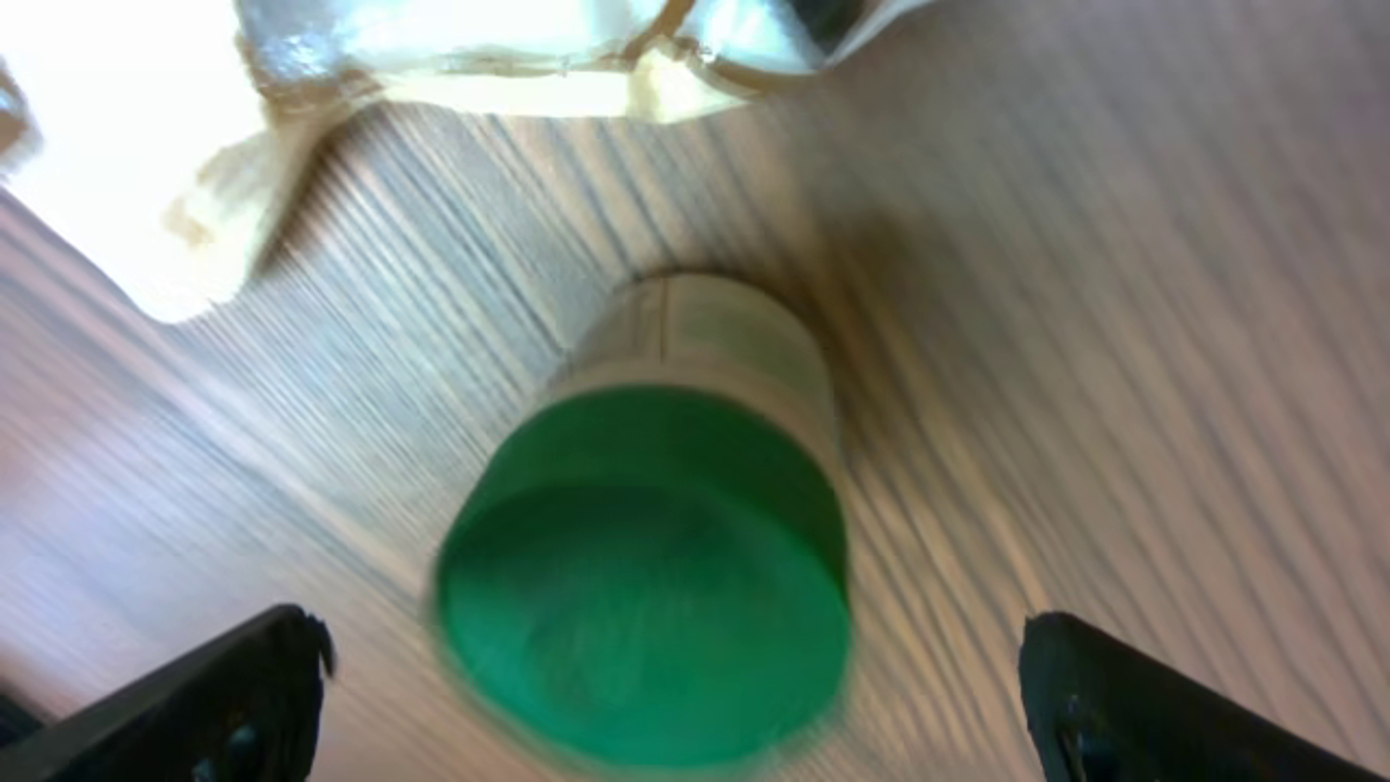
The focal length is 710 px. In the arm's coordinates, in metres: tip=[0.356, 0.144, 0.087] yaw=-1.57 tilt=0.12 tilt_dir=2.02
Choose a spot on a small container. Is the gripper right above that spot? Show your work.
Small container: at (641, 576)
Going straight down, the gripper lands at: (693, 607)
Error right in the picture ≈ -0.007 m
Error up in the picture ≈ 0.004 m
Picture right, in the arm's axes = (cos(yaw), sin(yaw)) = (cos(-1.57), sin(-1.57)) = (0.001, -1.000)
Picture up, in the arm's axes = (-sin(yaw), cos(yaw)) = (1.000, 0.001)
Move = error right × picture right + error up × picture up = -0.007 × (0.001, -1.000) + 0.004 × (1.000, 0.001) = (0.004, 0.007) m
Goal = tip + move = (0.356, 0.144) + (0.004, 0.007) = (0.360, 0.151) m
Length of the move = √(0.004² + 0.007²) = 0.008 m
Lined up (within 0.02 m)? 0.008 < 0.02, so yes
